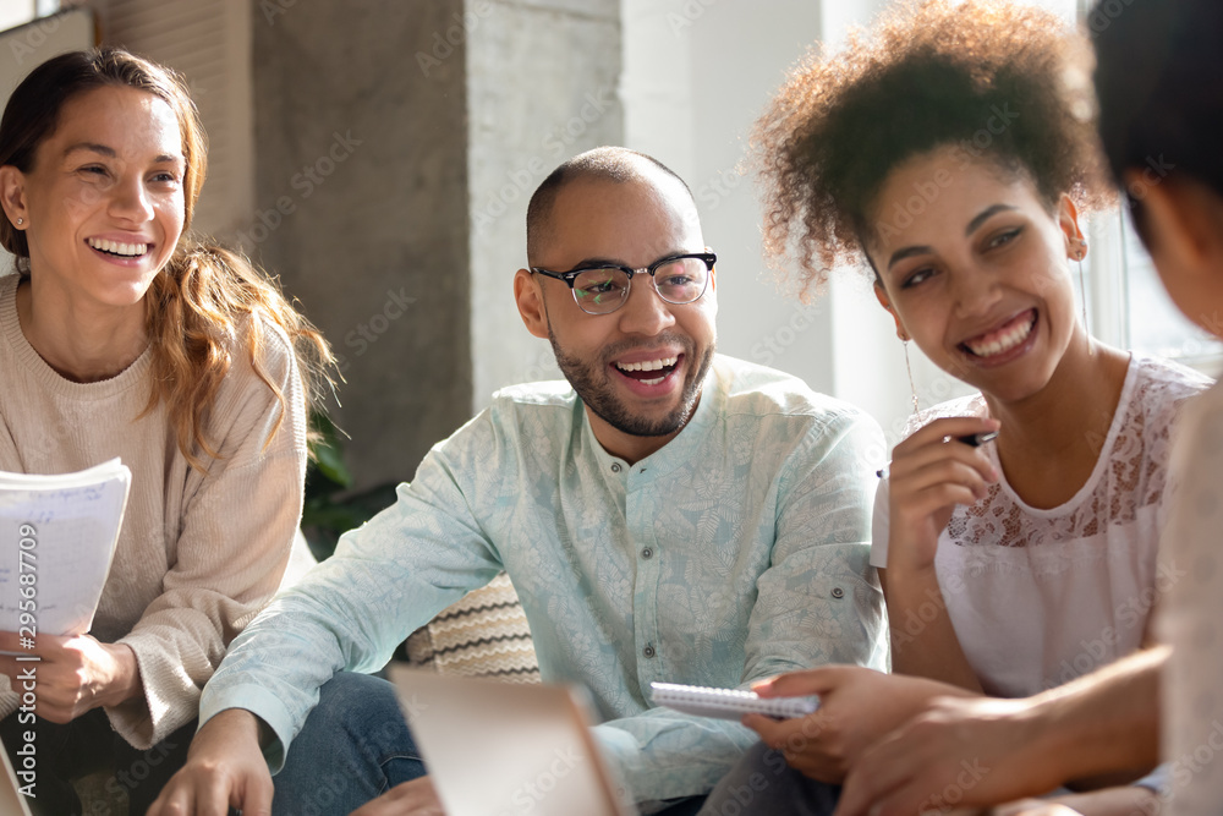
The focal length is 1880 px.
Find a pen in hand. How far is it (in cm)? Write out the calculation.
Location: (965, 439)
Endpoints: (875, 474), (997, 432)
Span in pixels = sqrt((997 - 875)**2 + (474 - 432)**2) = 129 px
True span ~ 8.7 cm
Distance from the camera = focal length * true span / span in pixels = 1880 * 8.7 / 129 = 126.8 cm
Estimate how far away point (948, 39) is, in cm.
136.9
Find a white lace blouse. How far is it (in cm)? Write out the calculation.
Location: (1059, 552)
Endpoints: (974, 669), (1191, 371)
Span in pixels = sqrt((1191 - 974)**2 + (669 - 371)**2) = 369 px
True span ~ 25.4 cm
Distance from the camera = focal length * true span / span in pixels = 1880 * 25.4 / 369 = 129.4 cm
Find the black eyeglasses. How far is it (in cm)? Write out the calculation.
Location: (619, 281)
Endpoints: (531, 269), (712, 272)
Span in pixels = sqrt((712 - 531)**2 + (272 - 269)**2) = 181 px
True span ~ 14.2 cm
Distance from the camera = focal length * true span / span in pixels = 1880 * 14.2 / 181 = 147.5 cm
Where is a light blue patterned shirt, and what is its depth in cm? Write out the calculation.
Location: (607, 567)
Endpoints: (235, 640), (866, 522)
Span in pixels = sqrt((866 - 235)**2 + (640 - 522)**2) = 642 px
True span ~ 50.4 cm
Distance from the camera = focal length * true span / span in pixels = 1880 * 50.4 / 642 = 147.6 cm
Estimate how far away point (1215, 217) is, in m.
0.964
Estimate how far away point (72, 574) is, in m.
1.356
